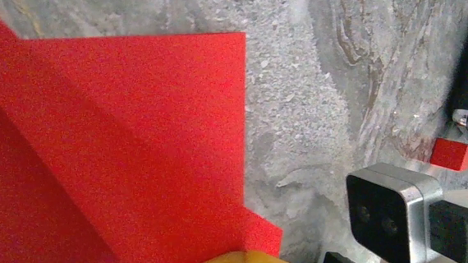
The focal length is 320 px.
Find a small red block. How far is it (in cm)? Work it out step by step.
Position in the image: (452, 155)
Edges: (448, 168), (456, 142)
Size in the image = √((456 − 448)² + (168 − 142)²) = 27 px
True size ≈ 3.0 cm
Distance from the camera = focal length × true size ÷ size in the image = 320 × 3.0 ÷ 27 = 35.6 cm
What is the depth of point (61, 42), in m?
0.07
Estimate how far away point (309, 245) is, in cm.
18.8
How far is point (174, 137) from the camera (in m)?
0.10
